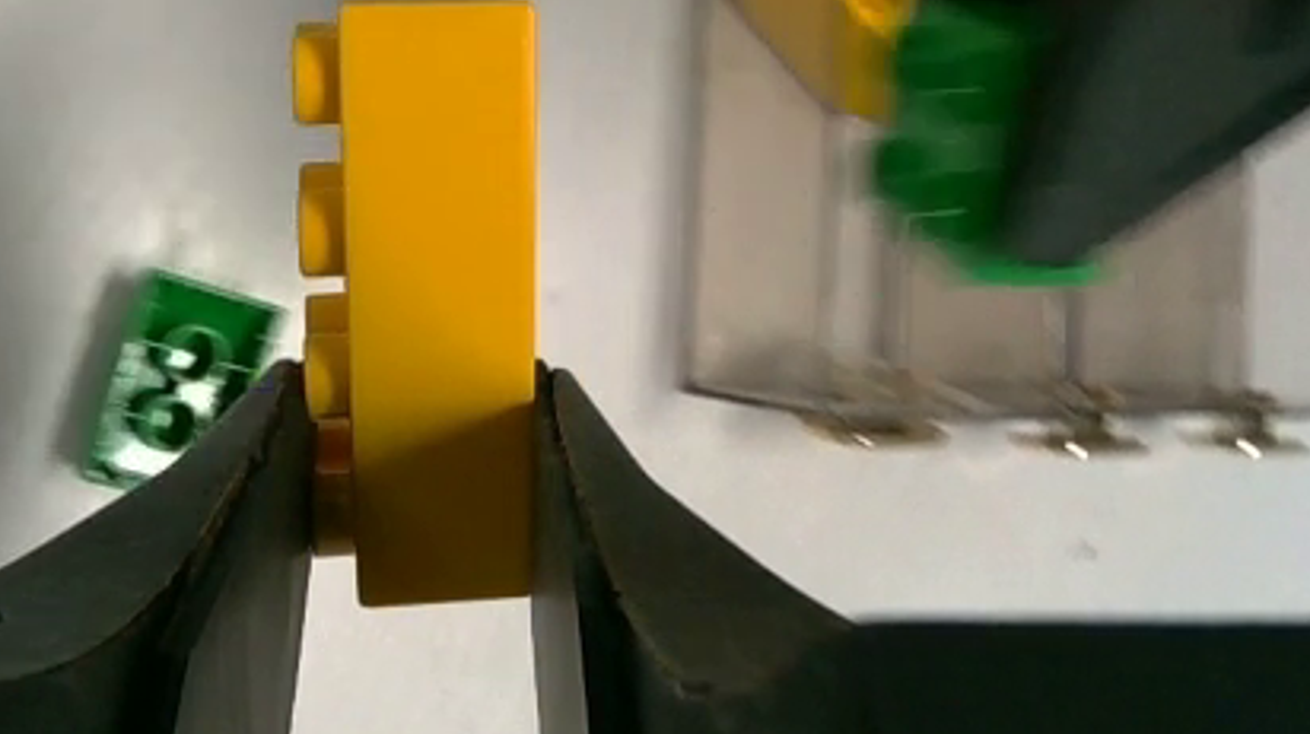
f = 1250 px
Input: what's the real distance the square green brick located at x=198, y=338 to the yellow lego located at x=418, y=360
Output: 16.0 centimetres
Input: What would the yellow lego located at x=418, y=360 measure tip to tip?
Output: 6.3 centimetres
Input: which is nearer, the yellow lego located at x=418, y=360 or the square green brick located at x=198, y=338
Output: the yellow lego
